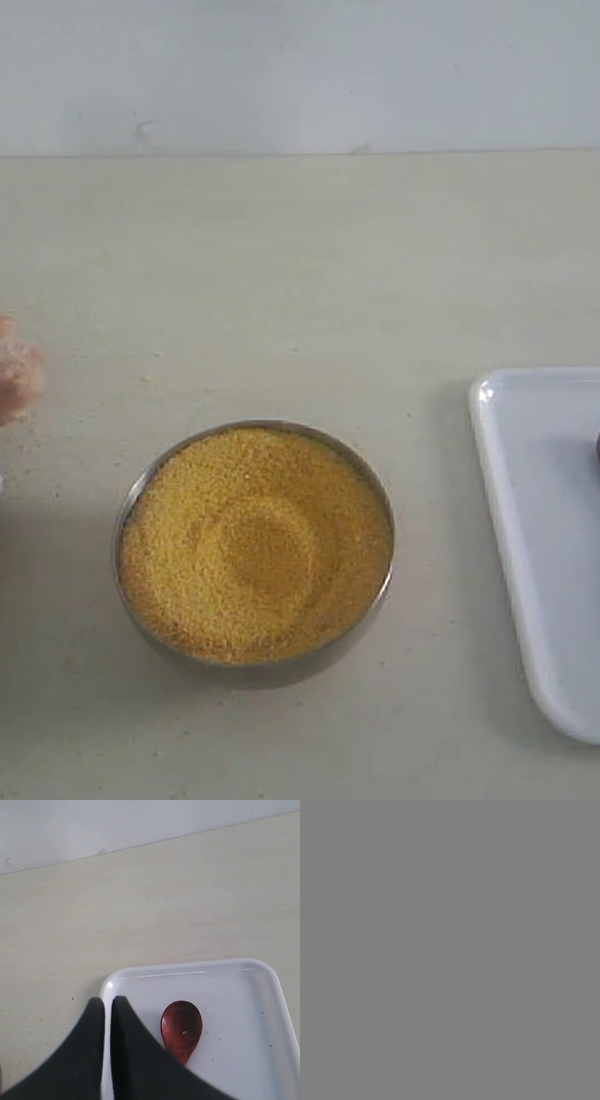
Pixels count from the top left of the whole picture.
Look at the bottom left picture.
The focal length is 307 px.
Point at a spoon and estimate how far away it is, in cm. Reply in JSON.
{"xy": [182, 1028], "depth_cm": 31.3}
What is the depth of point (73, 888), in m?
0.571
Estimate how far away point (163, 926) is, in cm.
43.7
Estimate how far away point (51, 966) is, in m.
0.449
